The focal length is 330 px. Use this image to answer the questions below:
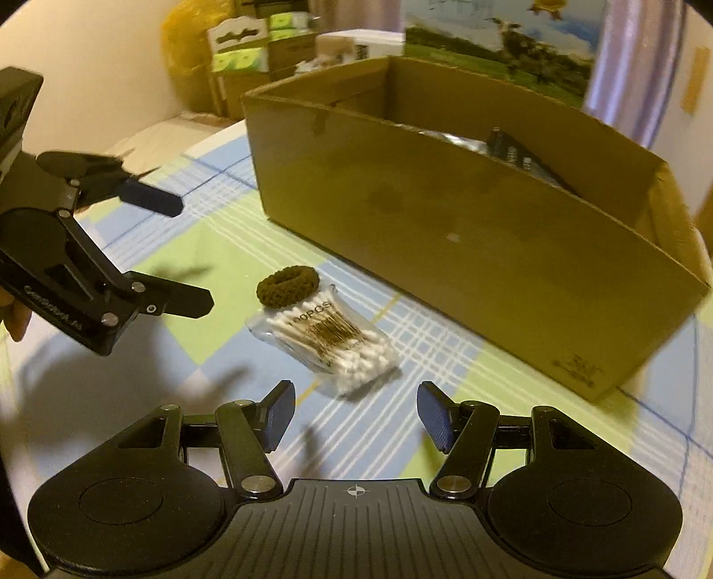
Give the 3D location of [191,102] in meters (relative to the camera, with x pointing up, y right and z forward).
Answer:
(1.044, -0.825, 1.303)

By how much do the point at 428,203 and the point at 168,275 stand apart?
22.9 cm

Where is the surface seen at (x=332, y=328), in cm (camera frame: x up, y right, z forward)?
(-1.2, -1.4, 20.9)

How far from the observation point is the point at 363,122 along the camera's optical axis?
16.8cm

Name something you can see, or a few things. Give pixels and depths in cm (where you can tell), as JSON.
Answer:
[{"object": "brown hair tie", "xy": [287, 285]}, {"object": "open cardboard box", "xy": [468, 249], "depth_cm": 18.4}]

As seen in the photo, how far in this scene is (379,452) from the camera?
180 mm

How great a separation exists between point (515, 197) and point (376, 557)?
0.16 m

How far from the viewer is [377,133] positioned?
16.8 cm

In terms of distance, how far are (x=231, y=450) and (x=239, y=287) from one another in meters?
0.21

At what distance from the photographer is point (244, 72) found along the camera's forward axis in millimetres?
942

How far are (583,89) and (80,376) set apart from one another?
1.960ft

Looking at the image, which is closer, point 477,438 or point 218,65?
point 477,438

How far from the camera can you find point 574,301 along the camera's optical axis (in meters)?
0.15

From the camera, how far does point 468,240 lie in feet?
0.59

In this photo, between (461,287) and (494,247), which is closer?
(494,247)

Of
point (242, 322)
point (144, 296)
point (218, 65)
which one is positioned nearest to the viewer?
point (144, 296)

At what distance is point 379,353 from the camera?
0.20 metres

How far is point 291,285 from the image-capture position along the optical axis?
231 mm
